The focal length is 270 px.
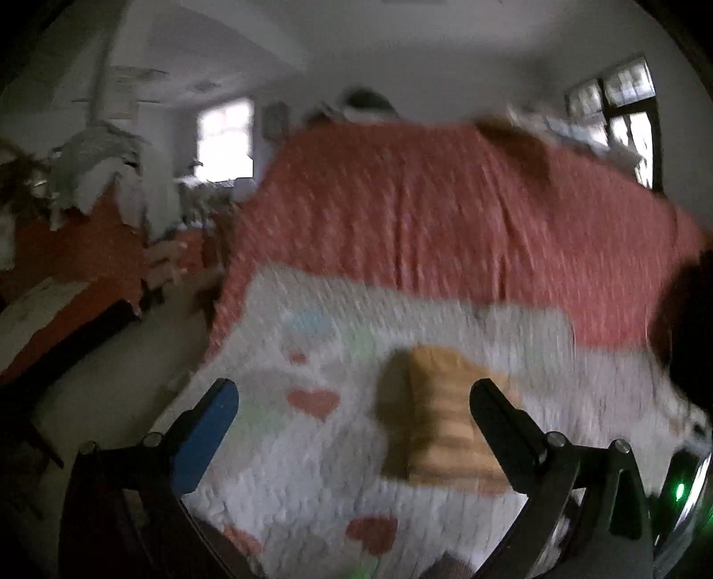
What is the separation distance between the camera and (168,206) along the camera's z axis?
1.396 metres

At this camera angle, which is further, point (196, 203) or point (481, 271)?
point (196, 203)

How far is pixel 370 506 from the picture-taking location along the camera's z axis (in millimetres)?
282

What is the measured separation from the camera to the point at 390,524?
0.257 m

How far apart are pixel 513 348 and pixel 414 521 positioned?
0.476 m

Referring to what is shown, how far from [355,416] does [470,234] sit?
46.5cm

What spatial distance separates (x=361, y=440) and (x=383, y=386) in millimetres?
149

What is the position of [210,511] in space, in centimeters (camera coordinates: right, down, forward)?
(-20.2, 29.5, 25.6)

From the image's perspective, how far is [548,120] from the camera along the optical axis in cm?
73.1

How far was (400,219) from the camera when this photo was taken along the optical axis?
0.619 meters

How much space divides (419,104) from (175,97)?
324.4cm

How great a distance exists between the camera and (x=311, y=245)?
66.7 cm

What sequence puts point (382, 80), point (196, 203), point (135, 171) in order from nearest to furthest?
1. point (135, 171)
2. point (382, 80)
3. point (196, 203)

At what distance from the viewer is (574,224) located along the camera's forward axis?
1.820 ft

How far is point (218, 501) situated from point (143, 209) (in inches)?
63.15

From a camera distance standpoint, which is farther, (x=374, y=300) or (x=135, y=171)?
(x=135, y=171)

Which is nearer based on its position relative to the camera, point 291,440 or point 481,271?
point 291,440

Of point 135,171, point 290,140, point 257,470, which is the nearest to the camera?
point 257,470

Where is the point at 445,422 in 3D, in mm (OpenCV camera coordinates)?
(151, 204, 404)

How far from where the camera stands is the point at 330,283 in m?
0.661

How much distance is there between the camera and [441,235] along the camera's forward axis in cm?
60.2

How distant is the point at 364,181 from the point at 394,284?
0.270 meters

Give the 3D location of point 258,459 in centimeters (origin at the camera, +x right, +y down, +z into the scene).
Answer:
(-14.3, 23.7, 33.6)
